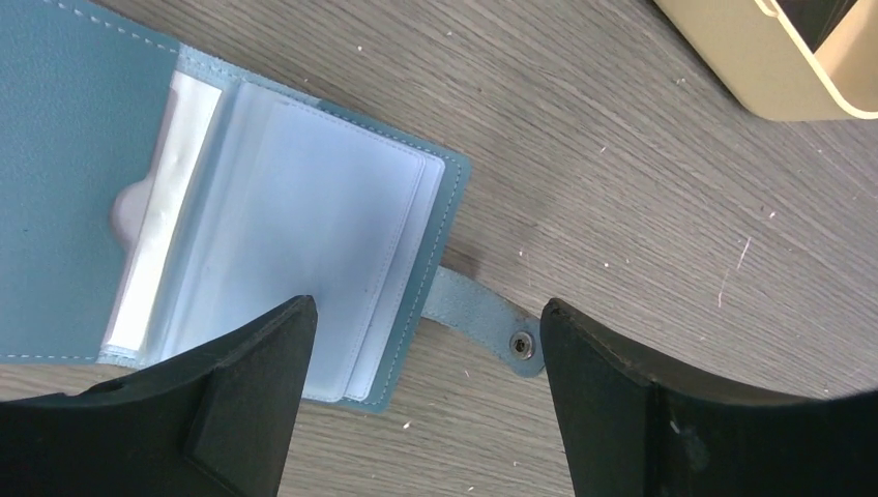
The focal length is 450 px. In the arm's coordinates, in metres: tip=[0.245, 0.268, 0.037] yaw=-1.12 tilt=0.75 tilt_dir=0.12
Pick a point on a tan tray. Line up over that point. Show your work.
Tan tray: at (794, 83)
Where the gripper would land: (410, 294)
Gap right in the picture: about 0.143 m
Gap up in the picture: about 0.079 m
Picture right, in the arm's axes = (cos(yaw), sin(yaw)) = (cos(-1.12), sin(-1.12)) = (0.436, -0.900)
Picture up, in the arm's axes = (-sin(yaw), cos(yaw)) = (0.900, 0.436)
Move = gap right * picture right + gap up * picture up = 0.143 * (0.436, -0.900) + 0.079 * (0.900, 0.436) = (0.133, -0.094) m
New position = tip + move = (0.245, 0.268) + (0.133, -0.094) = (0.378, 0.174) m
Length of the move = sqrt(0.133^2 + (-0.094)^2) = 0.163 m
Already lined up (within 0.02 m)? 0.163 >= 0.02, so no
